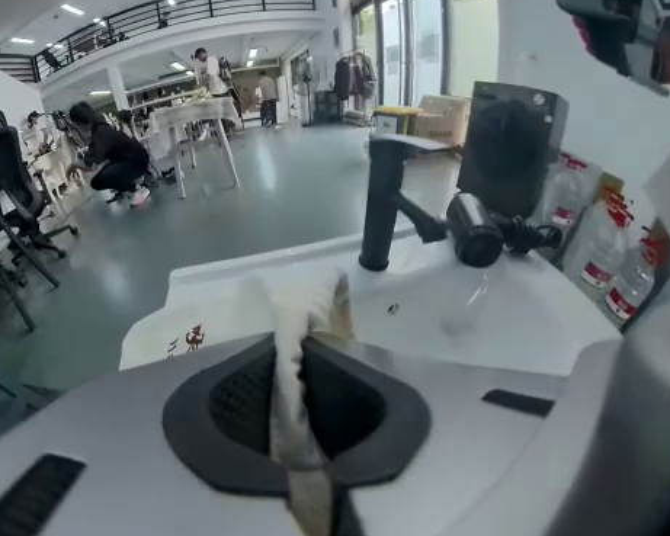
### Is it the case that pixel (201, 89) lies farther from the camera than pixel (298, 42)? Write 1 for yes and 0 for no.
0

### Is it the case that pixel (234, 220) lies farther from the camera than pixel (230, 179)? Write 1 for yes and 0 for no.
0

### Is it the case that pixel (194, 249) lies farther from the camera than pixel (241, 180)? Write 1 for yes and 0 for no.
0

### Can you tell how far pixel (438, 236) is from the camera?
About 0.20 metres.

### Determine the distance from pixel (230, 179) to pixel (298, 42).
About 5.61 metres.

